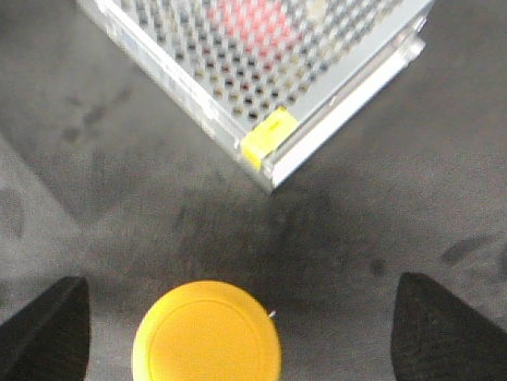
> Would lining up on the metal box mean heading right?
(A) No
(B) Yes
B
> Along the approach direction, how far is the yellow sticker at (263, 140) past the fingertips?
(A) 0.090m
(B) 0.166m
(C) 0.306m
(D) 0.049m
A
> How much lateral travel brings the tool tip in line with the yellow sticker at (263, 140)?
0.008m to the right
